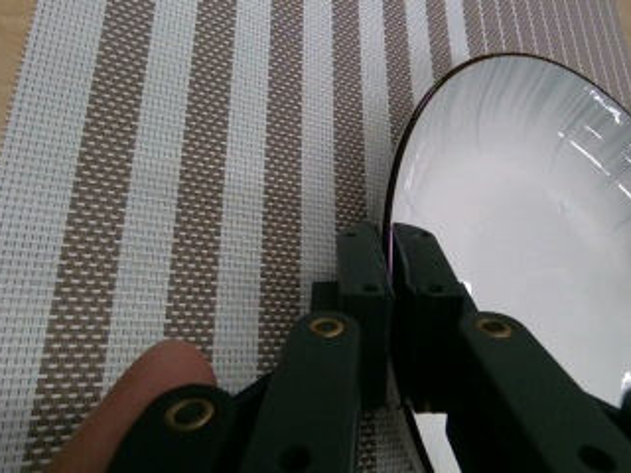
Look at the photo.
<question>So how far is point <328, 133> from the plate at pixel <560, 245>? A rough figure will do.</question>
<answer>4 in</answer>
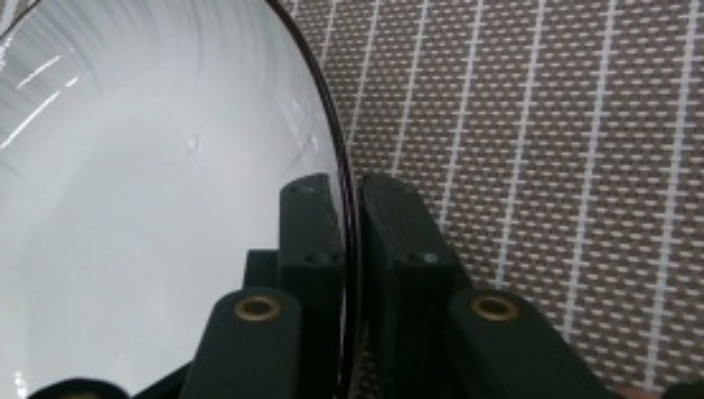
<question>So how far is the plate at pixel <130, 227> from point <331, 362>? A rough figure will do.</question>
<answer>4 in</answer>
